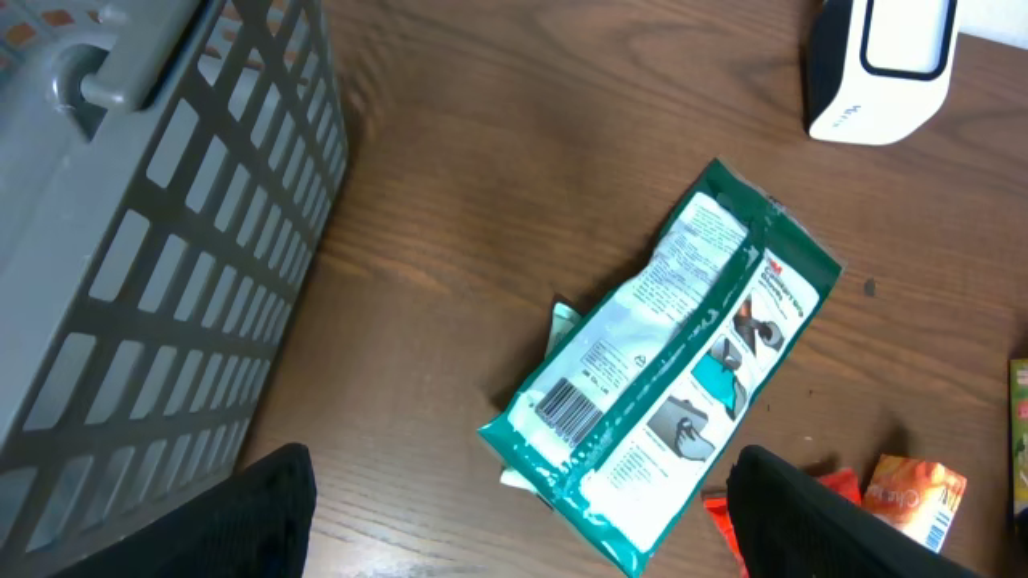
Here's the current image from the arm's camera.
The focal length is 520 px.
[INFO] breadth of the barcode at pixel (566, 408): 3.6 centimeters
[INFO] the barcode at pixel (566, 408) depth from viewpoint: 33.9 centimeters
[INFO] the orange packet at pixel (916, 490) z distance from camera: 35.0 centimeters
